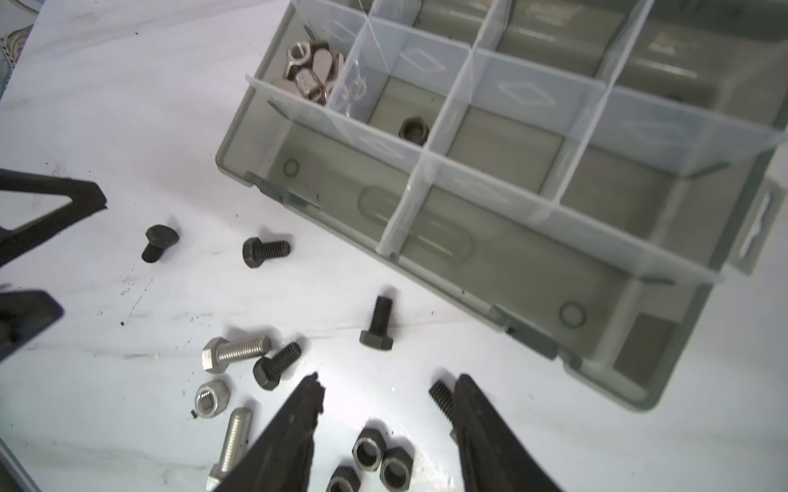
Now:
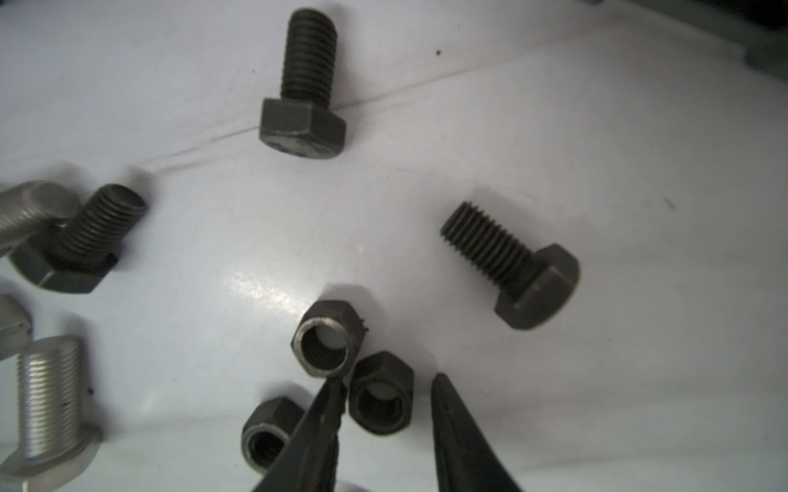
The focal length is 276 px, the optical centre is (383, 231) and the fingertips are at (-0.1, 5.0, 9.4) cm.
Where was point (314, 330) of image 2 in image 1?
[362, 445]
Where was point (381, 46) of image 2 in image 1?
[409, 305]
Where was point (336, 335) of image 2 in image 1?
[372, 448]
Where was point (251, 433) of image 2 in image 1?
[334, 482]
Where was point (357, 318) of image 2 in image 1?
[382, 438]
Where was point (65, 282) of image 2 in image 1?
[268, 385]
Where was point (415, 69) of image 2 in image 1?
[423, 316]
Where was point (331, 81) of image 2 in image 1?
[388, 321]
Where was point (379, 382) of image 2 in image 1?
[395, 465]
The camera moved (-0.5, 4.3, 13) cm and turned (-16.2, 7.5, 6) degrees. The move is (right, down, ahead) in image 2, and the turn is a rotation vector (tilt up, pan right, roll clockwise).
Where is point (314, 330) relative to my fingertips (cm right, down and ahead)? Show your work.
Same point in image 1: (362, 445)
Lens distortion: small
With the camera's turn undone = (362, 445) rotated by (16.2, -7.5, -6) degrees = (347, 345)
Disparity in x = 347 - 314 = 33 px
Pixels from centre = 347 - 383 = -36 px
Depth = (focal length * move right - pixels from centre * move ahead) / disparity = (276 * (-0.5) - (-36) * 13) / 33 = (-138 - (-468)) / 33 = 330 / 33 = 10.0 cm
Right of the camera: about -2.5 cm
Down from the camera: about 3.4 cm
From the fingertips = (right, down, depth) - fingertips = (-2.5, 3.4, 10.0) - (-0.1, 5.0, 9.4) = (-2.4, -1.6, 0.6) cm
Between the fingers? maybe
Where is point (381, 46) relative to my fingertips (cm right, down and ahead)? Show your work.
Same point in image 1: (409, 305)
Lens distortion: small, but non-square pixels can throw off triangulation
Depth: about 8.1 cm
Right of the camera: about -0.1 cm
Down from the camera: about -5.1 cm
From the fingertips = (right, down, depth) - fingertips = (-0.1, -5.1, 8.1) - (-0.1, 5.0, 9.4) = (0.0, -10.1, -1.3) cm
Between the fingers? no
